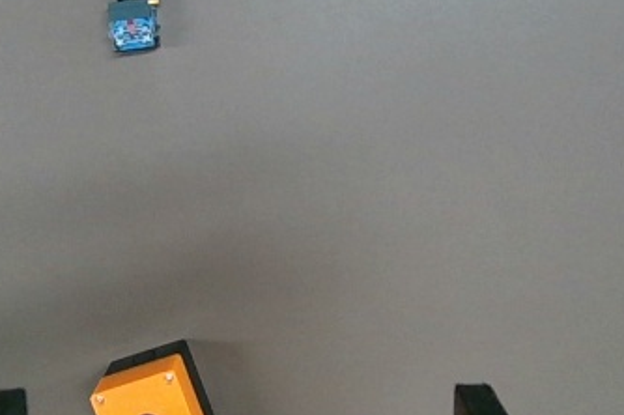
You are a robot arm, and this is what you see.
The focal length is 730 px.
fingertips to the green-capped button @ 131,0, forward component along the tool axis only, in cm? Measured along the approach axis, the fingertips are short of the green-capped button @ 131,0 by 41.8 cm.
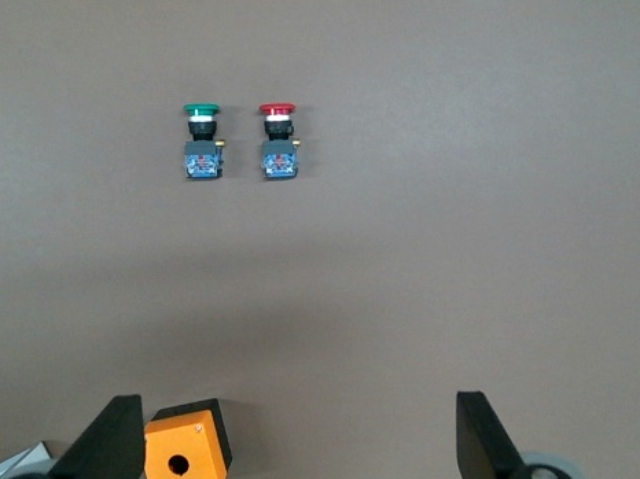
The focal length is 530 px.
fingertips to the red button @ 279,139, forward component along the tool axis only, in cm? Measured along the approach axis, the fingertips are short of the red button @ 279,139 by 41.0 cm.
